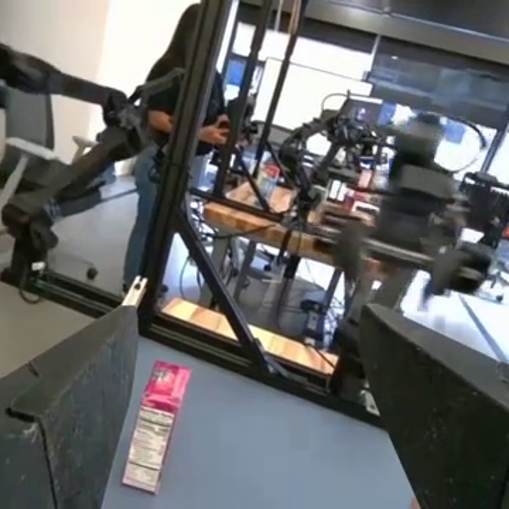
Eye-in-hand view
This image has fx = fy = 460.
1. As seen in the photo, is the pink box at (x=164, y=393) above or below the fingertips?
Below.
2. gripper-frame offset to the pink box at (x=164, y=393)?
Left by 0.064 m, down by 0.244 m, forward by 0.290 m.
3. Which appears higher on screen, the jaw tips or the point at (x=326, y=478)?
The jaw tips.
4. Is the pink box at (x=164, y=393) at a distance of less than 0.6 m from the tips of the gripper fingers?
Yes.
